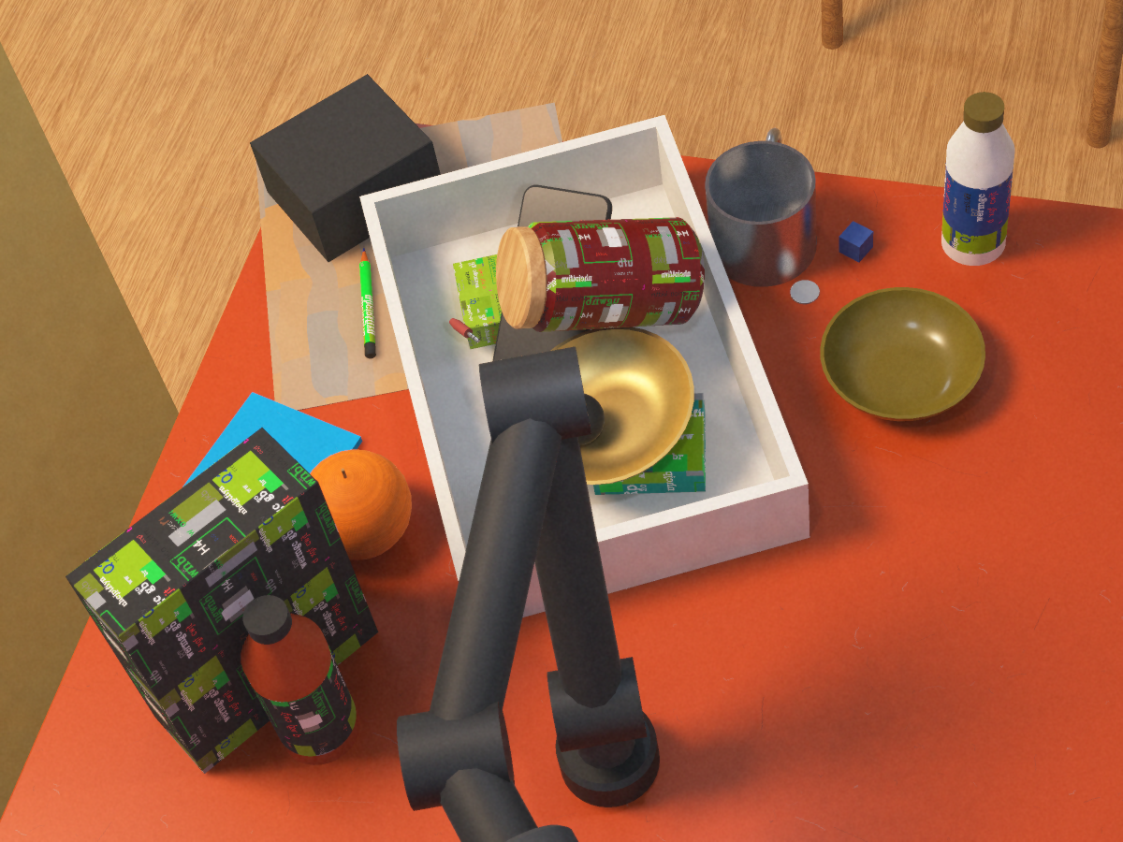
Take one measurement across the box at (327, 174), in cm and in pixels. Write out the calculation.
Actual size ≈ 13.1 cm
Edge pixels: (285, 211), (401, 110)
Size in the image = √((401 − 285)² + (211 − 110)²) = 154 px
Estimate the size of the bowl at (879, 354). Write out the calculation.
Actual size ≈ 12.5 cm
Edge pixels: (821, 354), (984, 354)
Size in the image = 984 − 821 = 163 px
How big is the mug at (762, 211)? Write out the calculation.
Actual size ≈ 11.7 cm
Edge pixels: (756, 141), (769, 285)
Size in the image = √((769 − 756)² + (285 − 141)²) = 145 px
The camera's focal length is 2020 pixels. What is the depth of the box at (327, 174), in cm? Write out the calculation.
Depth = focal length × actual size / size in the image = 2020 × 13.1 / 154 = 171.8 cm
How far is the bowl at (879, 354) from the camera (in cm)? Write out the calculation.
Depth = focal length × actual size / size in the image = 2020 × 12.5 / 163 = 154.9 cm
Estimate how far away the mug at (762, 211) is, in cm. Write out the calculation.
Depth = focal length × actual size / size in the image = 2020 × 11.7 / 145 = 163.0 cm
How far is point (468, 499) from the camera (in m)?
1.56
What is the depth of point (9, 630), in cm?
206.0
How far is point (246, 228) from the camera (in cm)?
262.6
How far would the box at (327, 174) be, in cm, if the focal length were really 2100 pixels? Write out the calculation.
Depth = focal length × actual size / size in the image = 2100 × 13.1 / 154 = 178.6 cm
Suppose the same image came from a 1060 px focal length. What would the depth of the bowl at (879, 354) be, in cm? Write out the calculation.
Depth = focal length × actual size / size in the image = 1060 × 12.5 / 163 = 81.3 cm
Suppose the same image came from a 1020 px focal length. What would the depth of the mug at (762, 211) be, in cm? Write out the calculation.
Depth = focal length × actual size / size in the image = 1020 × 11.7 / 145 = 82.3 cm
